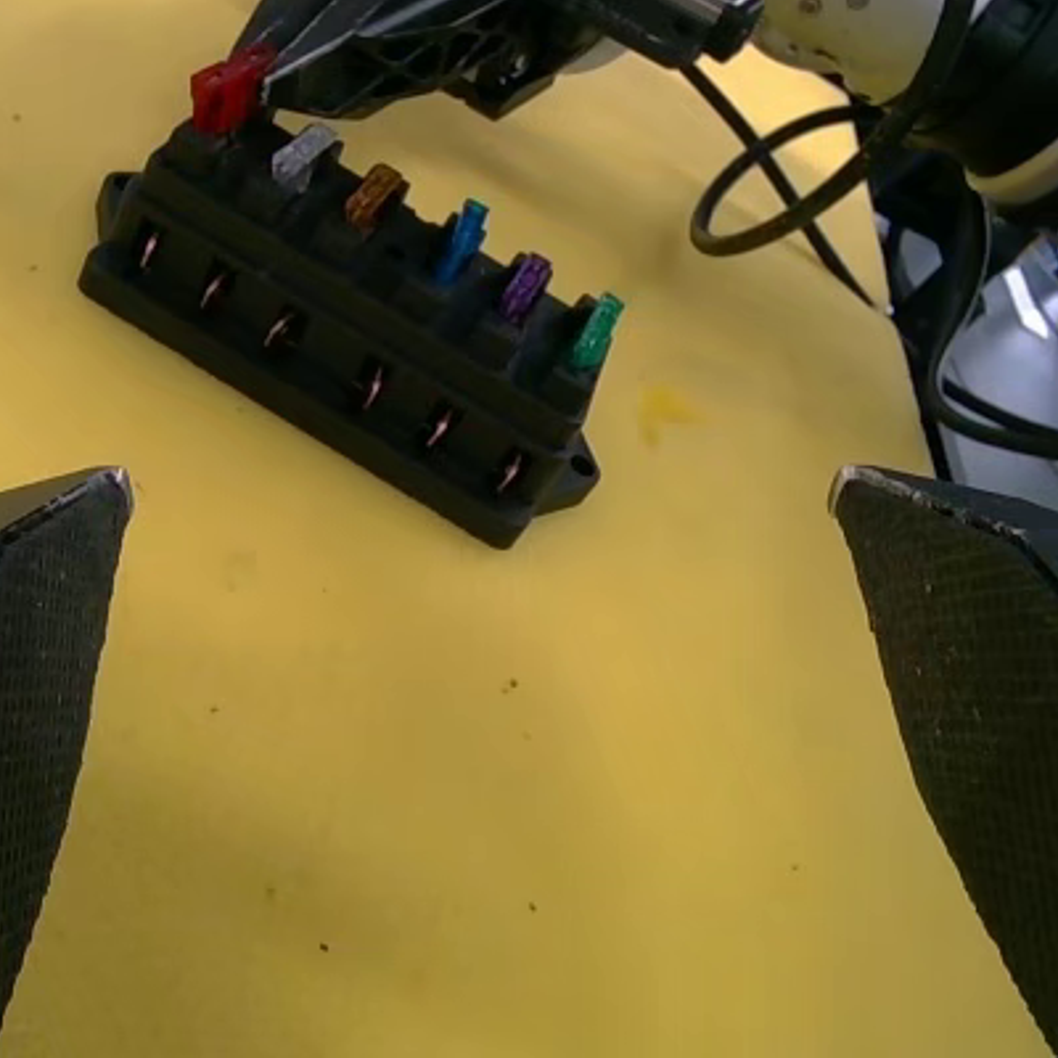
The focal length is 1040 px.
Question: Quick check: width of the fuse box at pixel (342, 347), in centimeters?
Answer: Just about 4.6 centimeters.

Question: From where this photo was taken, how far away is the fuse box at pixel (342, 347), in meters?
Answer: 0.187 meters or so.

